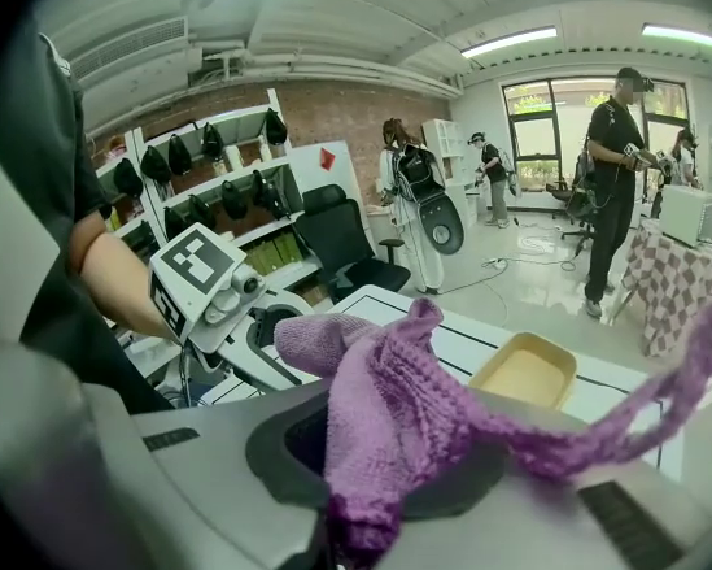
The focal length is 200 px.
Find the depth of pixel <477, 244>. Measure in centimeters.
About 244.9 centimeters.
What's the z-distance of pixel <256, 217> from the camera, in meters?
About 1.915 meters.
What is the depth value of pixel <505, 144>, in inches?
About 108.4 inches.
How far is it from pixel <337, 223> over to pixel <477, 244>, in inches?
About 81.2 inches.
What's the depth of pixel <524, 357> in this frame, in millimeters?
About 258 millimeters.
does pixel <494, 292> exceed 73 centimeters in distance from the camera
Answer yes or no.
Yes.
